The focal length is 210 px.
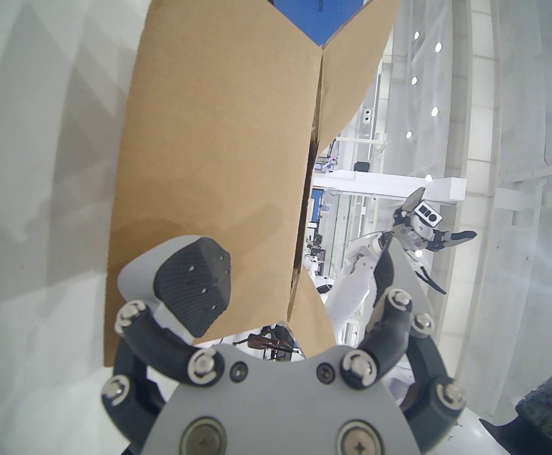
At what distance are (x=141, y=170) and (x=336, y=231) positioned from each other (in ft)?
25.329

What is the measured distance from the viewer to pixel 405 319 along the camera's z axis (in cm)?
7.3

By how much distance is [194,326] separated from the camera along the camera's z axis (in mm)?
92

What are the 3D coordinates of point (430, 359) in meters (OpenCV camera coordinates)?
(0.052, 0.046, 0.068)

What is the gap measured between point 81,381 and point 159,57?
25.4 cm

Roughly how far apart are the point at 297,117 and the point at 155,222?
130 millimetres

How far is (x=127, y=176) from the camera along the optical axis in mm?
101

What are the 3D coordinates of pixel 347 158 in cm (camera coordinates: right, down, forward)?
(219.0, -228.4, 682.9)

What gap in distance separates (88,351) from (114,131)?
19.2 centimetres

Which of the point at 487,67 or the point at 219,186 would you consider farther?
the point at 487,67

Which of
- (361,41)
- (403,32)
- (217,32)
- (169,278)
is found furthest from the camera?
(403,32)

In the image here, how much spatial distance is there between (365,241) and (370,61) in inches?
14.75

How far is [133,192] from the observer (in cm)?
10.3

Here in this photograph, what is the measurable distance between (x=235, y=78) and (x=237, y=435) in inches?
6.74

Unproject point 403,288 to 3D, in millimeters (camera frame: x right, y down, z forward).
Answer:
(52, 26, 86)

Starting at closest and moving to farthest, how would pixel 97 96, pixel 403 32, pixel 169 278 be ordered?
pixel 169 278 < pixel 97 96 < pixel 403 32

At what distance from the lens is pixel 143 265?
8.2 cm

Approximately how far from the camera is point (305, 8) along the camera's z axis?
197.3cm

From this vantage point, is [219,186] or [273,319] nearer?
[219,186]

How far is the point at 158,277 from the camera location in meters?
0.079

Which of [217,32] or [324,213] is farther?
[324,213]

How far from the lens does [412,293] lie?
0.085 m

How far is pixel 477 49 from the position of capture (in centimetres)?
408.5
